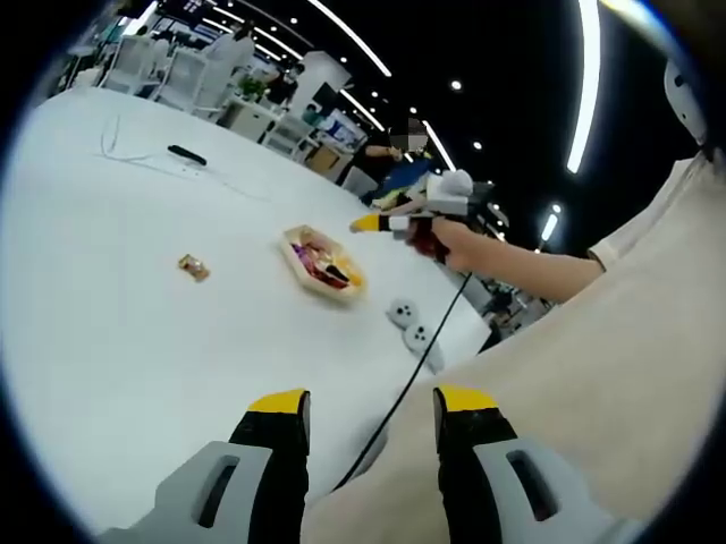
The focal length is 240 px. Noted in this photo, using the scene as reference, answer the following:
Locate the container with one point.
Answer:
(298, 240)

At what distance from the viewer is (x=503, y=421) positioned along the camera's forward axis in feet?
0.229

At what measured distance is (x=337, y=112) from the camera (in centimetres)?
427.2

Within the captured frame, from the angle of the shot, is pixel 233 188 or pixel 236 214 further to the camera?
pixel 233 188

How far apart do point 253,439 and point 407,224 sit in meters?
0.341

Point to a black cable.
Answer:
[407,387]

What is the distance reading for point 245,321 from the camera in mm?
269

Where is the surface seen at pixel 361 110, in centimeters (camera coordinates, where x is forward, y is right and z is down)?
(456.7, -14.9, -381.5)

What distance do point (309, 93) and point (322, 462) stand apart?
532.1cm

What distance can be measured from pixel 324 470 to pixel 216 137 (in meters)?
0.947

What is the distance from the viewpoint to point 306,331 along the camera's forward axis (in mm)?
338

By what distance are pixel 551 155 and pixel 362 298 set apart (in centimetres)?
373.5

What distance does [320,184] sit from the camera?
3.576 ft

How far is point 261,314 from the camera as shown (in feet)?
0.973

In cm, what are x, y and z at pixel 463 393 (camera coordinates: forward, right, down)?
(9.5, 4.4, 5.3)

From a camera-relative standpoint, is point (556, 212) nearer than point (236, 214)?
No

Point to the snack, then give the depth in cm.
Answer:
(193,268), 24.9 cm

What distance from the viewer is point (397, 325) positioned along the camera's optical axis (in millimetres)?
558

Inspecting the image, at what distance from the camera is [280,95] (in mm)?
2892
